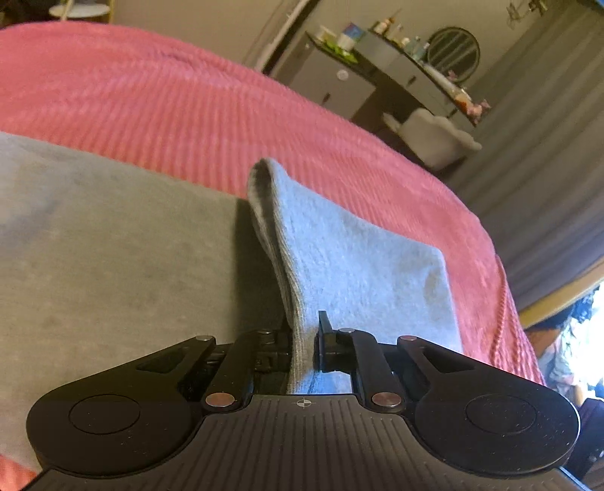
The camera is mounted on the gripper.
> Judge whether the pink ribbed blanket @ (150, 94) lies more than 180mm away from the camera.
yes
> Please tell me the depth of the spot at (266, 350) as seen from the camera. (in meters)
approx. 0.099m
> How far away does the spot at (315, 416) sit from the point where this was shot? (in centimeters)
approx. 5.6cm
